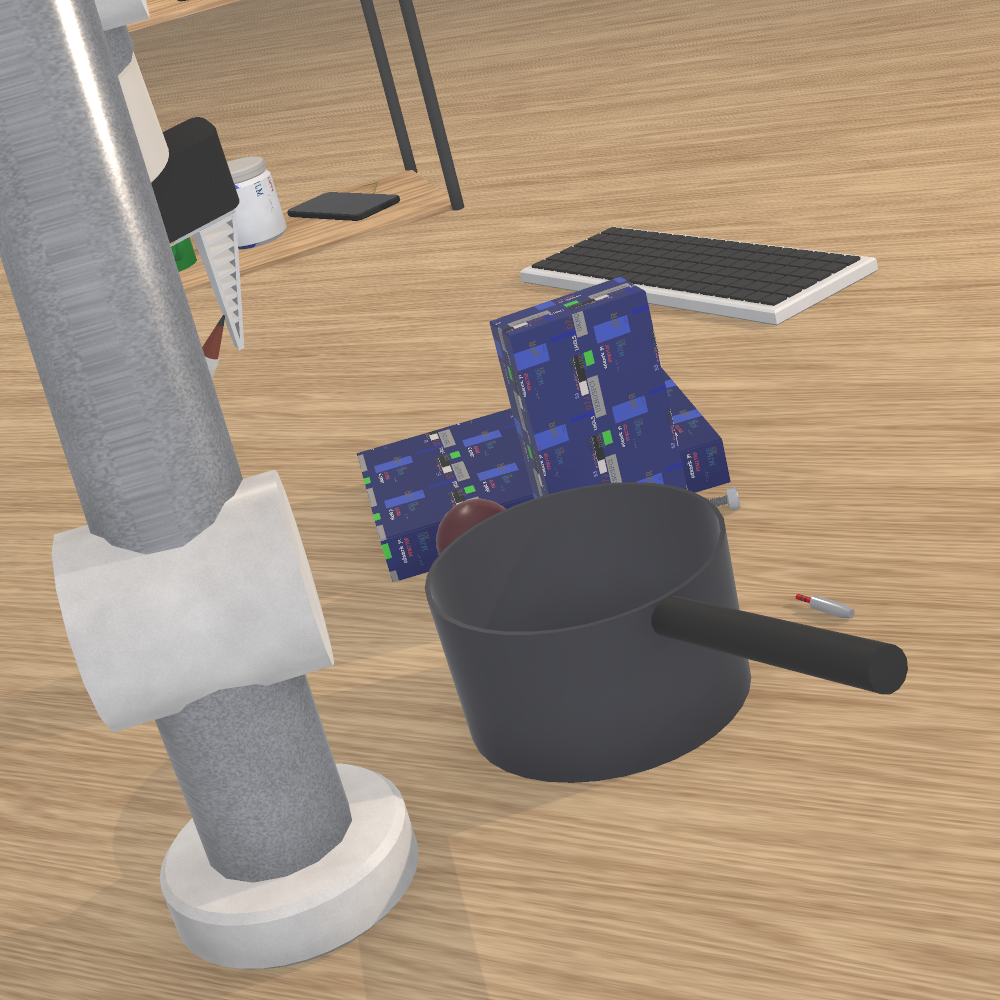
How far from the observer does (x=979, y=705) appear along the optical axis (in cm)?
88.0

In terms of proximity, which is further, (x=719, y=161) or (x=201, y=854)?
(x=719, y=161)

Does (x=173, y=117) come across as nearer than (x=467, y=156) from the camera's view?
No

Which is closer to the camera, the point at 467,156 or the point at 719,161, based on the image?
the point at 719,161

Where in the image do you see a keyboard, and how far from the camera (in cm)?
[705,272], 155.6 cm

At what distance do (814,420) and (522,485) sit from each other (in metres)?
0.231

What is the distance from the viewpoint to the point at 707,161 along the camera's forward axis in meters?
1.964

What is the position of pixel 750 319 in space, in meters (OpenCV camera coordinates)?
(0.217, -0.156, 1.460)

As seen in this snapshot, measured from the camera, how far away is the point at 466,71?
2.836 meters

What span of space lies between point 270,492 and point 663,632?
0.218 metres

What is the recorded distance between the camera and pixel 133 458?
29.87 inches

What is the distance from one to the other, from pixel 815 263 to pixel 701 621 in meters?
0.753

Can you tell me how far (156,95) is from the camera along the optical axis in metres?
3.406

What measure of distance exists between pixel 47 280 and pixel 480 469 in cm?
51.9

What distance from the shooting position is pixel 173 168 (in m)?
1.033

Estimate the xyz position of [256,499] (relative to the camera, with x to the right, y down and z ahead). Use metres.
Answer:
(-0.112, 0.000, 0.777)

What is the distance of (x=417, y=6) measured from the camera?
12.006 ft

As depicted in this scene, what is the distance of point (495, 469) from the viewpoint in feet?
4.003

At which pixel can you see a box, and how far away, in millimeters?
(589, 390), 1030 millimeters
